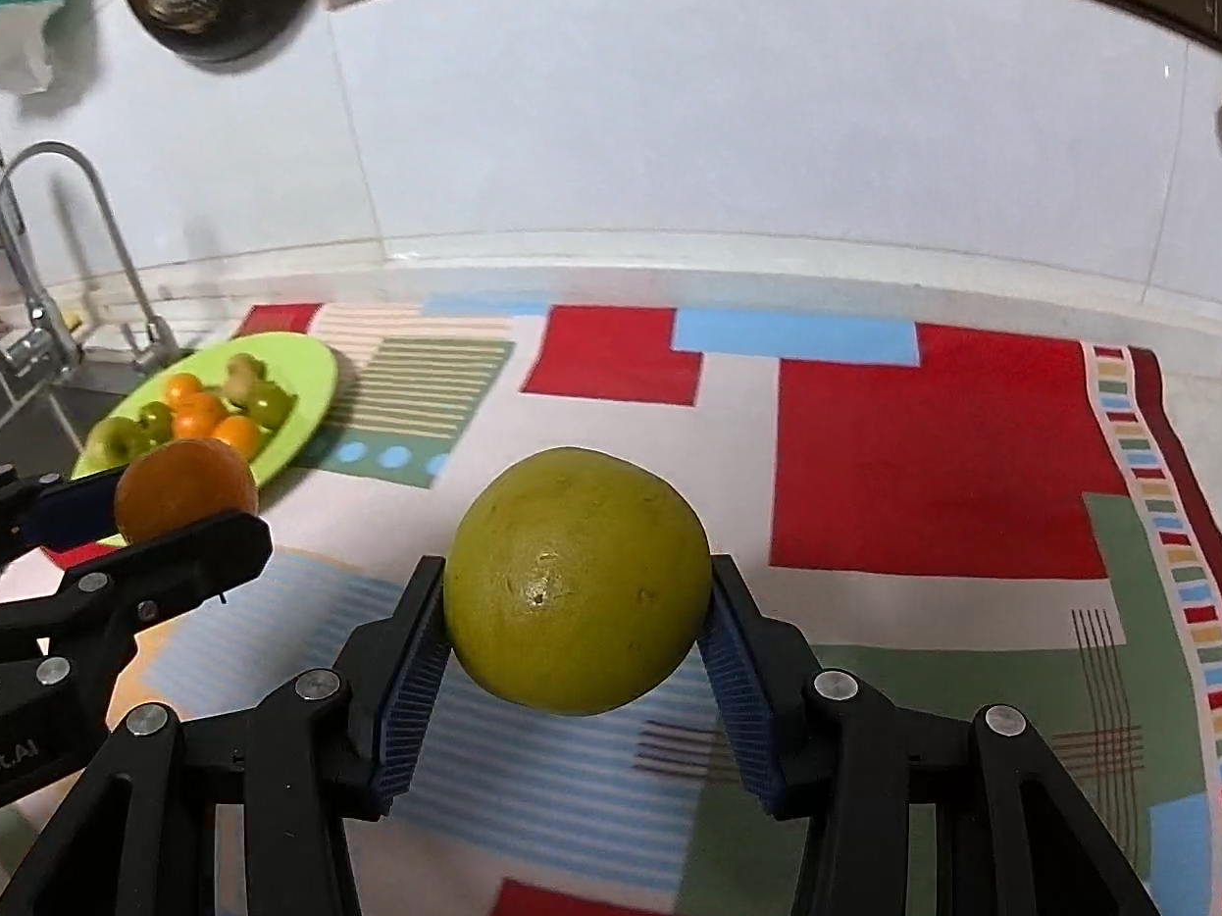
Question: From the camera's spot, on which side of the apple at x=116, y=441 should I tell someone to look for the large yellow-green fruit at x=579, y=579, right or left?
Answer: Right

Question: Which way would a fan aimed from the large yellow-green fruit at x=579, y=579 at the apple at x=116, y=441 push the air, right or left as seen by the camera?
Answer: Left

Question: Suppose both were swapped for identical balls at the same spots. Which ball would appear tinier, the apple at x=116, y=441 or the large yellow-green fruit at x=579, y=579?
Answer: The apple

